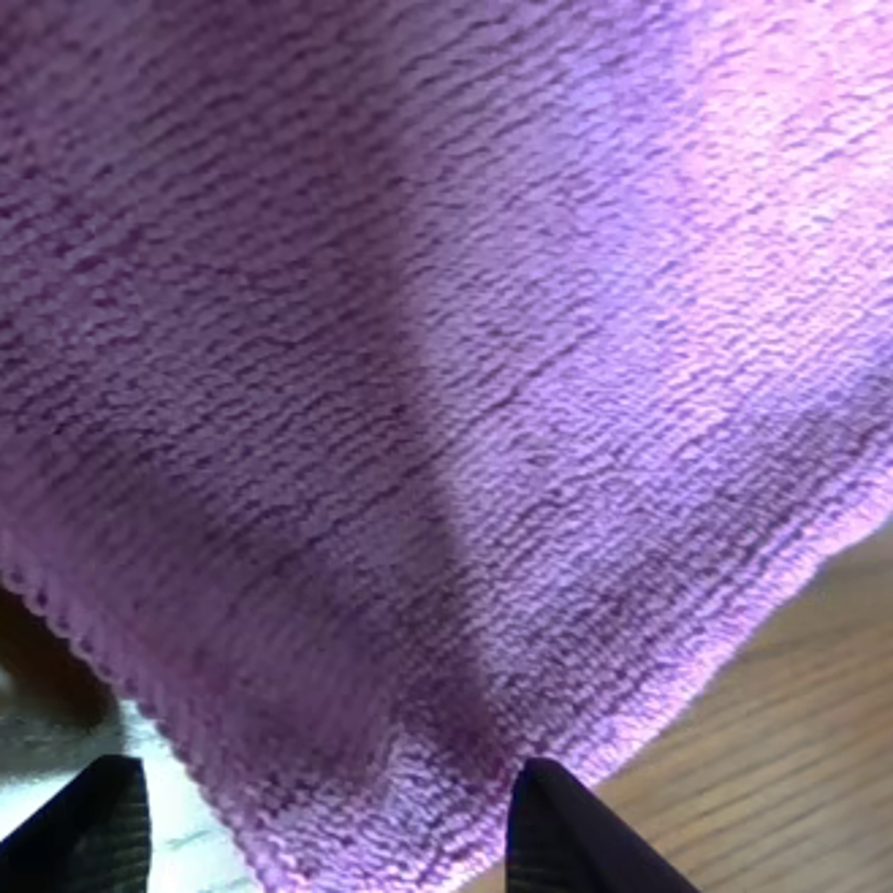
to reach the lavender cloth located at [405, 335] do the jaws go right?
yes

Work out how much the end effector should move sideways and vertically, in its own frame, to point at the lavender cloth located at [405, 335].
1 centimeter to the right and 5 centimeters up

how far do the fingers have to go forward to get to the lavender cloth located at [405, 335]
2 centimeters

